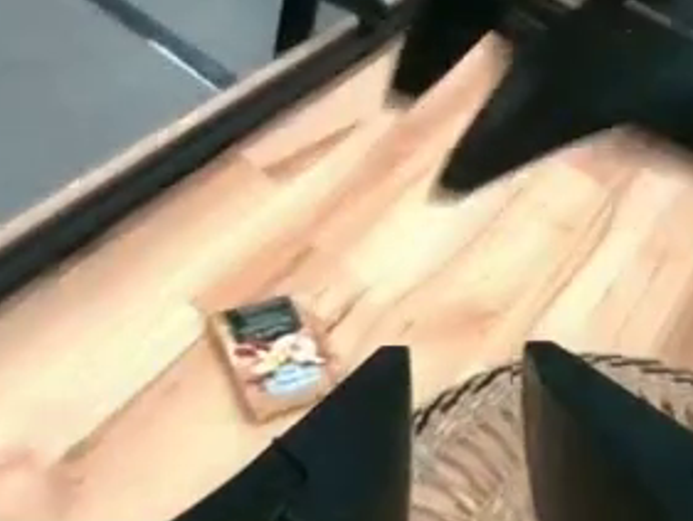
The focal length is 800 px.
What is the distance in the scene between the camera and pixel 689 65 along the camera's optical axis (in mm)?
206

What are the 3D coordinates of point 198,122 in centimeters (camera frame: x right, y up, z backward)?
(-10.4, 9.8, -57.5)

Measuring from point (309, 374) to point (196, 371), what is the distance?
0.065m

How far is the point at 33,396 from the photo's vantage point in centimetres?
43.7

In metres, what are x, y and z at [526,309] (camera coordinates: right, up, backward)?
(0.124, -0.034, -0.539)

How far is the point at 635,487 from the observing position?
2.63 inches

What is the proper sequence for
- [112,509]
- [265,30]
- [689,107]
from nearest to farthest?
[689,107]
[112,509]
[265,30]

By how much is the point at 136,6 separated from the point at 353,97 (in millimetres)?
1592

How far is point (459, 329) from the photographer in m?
0.518

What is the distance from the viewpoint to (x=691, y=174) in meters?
0.669

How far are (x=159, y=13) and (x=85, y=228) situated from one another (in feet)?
5.563

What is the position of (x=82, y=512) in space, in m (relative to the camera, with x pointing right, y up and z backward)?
(-0.129, -0.124, -0.403)

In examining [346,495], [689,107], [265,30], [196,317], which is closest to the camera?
[346,495]

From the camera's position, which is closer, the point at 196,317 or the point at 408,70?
the point at 408,70

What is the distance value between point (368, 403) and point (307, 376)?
391mm

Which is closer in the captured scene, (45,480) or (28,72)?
(45,480)

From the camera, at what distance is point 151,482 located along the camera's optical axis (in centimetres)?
41.8

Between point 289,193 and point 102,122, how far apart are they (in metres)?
1.323

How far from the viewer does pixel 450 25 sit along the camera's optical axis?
298 millimetres

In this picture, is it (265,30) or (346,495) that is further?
(265,30)

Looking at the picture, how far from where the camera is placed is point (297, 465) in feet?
0.236

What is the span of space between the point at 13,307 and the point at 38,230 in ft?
0.163

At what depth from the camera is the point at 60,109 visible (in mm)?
1775
